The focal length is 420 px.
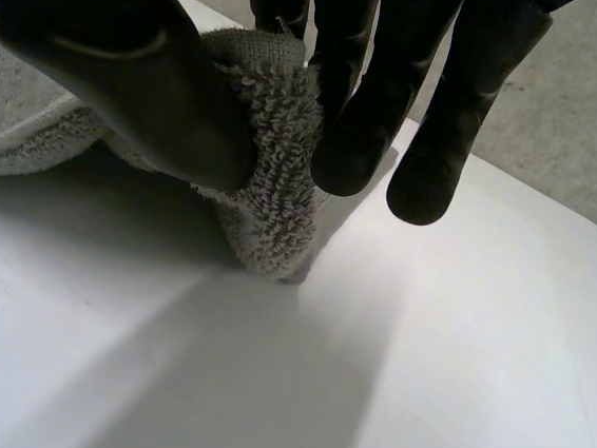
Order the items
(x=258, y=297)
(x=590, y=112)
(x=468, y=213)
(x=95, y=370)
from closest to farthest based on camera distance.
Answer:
(x=95, y=370) → (x=258, y=297) → (x=468, y=213) → (x=590, y=112)

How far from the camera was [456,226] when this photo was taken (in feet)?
1.17

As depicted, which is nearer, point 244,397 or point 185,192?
point 244,397

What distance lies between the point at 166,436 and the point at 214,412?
18 mm

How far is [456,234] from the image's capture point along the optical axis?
343 millimetres

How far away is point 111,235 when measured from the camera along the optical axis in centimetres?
17.6

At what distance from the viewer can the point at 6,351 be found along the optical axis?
0.12 metres

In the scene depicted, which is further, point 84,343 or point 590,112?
point 590,112

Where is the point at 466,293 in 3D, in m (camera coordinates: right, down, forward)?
(0.110, 0.045, 0.274)

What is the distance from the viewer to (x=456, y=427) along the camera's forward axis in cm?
18.1

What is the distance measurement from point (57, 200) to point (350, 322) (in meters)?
0.14

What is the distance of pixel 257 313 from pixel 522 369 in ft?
0.52

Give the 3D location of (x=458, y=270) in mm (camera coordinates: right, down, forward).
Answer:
(112, 33, 294)

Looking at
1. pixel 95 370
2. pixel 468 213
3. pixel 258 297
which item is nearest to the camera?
pixel 95 370

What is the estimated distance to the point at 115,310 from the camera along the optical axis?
151mm

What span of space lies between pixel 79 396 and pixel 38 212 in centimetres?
8.4

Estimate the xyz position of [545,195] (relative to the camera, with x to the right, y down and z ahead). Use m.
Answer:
(0.366, -0.042, 0.620)

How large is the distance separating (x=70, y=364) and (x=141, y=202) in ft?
0.29

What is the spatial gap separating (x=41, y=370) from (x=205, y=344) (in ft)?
0.18

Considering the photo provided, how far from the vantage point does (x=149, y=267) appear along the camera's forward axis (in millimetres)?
173

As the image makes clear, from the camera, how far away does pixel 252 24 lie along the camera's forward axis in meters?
0.71

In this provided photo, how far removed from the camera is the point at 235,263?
19.8 centimetres

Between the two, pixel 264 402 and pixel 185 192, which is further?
pixel 185 192
